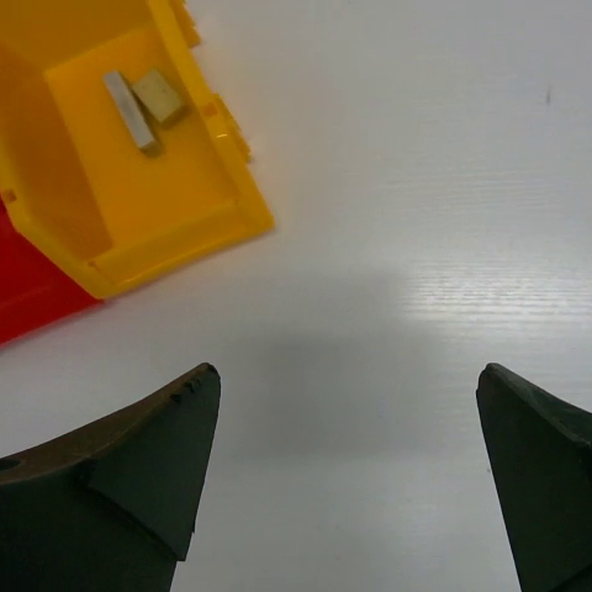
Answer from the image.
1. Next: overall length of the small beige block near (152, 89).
3 cm
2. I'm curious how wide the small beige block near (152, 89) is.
2 cm
